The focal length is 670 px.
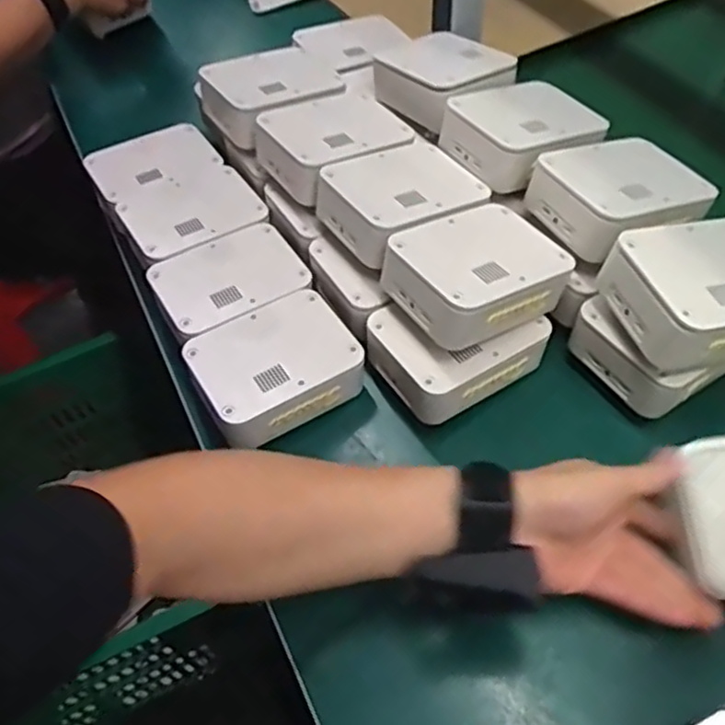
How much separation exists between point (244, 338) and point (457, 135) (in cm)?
26.6

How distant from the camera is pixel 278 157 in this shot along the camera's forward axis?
612 millimetres

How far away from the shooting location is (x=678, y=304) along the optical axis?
1.454 ft

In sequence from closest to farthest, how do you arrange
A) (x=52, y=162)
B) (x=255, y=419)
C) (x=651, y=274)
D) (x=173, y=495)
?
(x=173, y=495)
(x=651, y=274)
(x=255, y=419)
(x=52, y=162)

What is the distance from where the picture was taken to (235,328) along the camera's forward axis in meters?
0.56

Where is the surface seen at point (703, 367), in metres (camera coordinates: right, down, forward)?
(0.246, 0.004, 0.483)

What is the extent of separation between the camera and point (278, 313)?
57.7cm

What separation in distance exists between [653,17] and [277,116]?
0.56 meters

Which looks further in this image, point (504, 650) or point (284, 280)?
point (284, 280)

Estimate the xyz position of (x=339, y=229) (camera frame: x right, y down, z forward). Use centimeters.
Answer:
(-2.0, -11.4, 57.2)

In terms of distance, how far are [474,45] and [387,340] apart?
34.7 cm

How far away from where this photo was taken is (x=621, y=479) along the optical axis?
41.2 cm

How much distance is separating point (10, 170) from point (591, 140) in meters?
0.86

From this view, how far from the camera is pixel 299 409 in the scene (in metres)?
0.54

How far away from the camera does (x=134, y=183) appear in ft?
2.25

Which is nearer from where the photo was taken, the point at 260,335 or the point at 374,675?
the point at 374,675

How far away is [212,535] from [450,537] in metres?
0.14

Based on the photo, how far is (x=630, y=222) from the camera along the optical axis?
500 mm

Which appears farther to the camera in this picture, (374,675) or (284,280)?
(284,280)

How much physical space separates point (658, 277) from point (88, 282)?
2.602ft

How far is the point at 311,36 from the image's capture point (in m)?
0.79

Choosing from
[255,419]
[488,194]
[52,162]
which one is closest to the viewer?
[255,419]

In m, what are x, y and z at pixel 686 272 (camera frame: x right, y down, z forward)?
(0.225, -0.062, 0.465)
